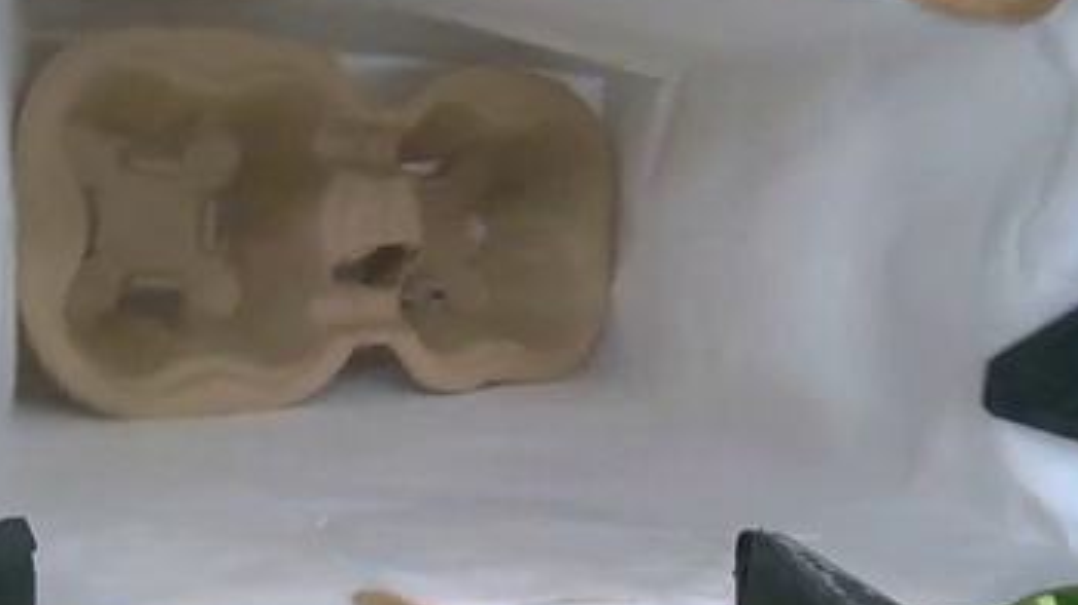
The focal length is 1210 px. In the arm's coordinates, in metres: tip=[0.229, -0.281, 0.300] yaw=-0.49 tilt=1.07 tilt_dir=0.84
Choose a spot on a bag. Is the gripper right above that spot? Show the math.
Bag: pixel (897, 155)
Spot straight below the gripper: (73, 566)
Gap right in the image ~ 0.150 m
Gap up in the image ~ 0.093 m
Image right, in the arm's axes = (cos(yaw), sin(yaw)) = (cos(-0.49), sin(-0.49)) = (0.882, -0.471)
Image up, in the arm's axes = (-sin(yaw), cos(yaw)) = (0.471, 0.882)
Move = gap right * image right + gap up * image up = 0.150 * (0.882, -0.471) + 0.093 * (0.471, 0.882) = (0.176, 0.011) m
Target = tip + move = (0.229, -0.281) + (0.176, 0.011) = (0.405, -0.270) m
Distance to move = sqrt(0.176**2 + 0.011**2) = 0.176 m
Lined up (within 0.02 m)? 0.176 >= 0.02, so no
